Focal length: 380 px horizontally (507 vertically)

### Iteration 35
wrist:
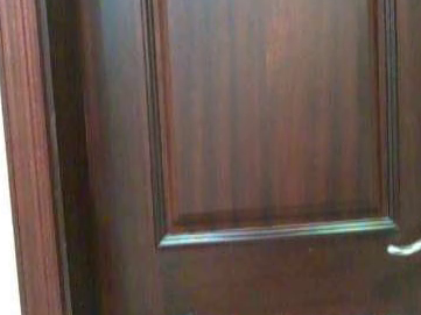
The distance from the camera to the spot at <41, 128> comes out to 63.1 cm.
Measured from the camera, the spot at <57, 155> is 64.1 cm away.
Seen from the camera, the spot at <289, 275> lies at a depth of 66.5 cm.

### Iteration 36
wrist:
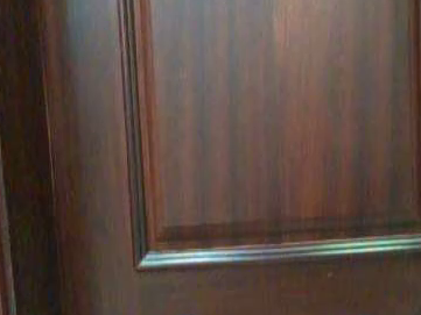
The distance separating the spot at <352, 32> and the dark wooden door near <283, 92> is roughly 11.3 cm.
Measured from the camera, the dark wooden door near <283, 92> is 52.9 cm away.
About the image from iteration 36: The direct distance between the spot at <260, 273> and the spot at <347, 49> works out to 26.4 cm.
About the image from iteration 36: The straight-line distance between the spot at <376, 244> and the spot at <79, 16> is 48.3 cm.
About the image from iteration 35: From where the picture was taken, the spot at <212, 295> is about 68.8 cm away.
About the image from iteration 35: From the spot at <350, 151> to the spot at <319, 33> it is 16.7 cm.
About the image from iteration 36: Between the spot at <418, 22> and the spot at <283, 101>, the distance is 19.9 cm.
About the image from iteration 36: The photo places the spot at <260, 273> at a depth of 52.7 cm.
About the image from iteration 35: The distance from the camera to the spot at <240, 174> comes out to 68.8 cm.
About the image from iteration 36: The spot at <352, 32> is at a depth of 51.2 cm.
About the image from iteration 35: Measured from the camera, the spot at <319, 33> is 66.6 cm away.
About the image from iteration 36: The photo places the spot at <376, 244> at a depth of 49.8 cm.
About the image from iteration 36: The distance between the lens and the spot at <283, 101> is 52.9 cm.
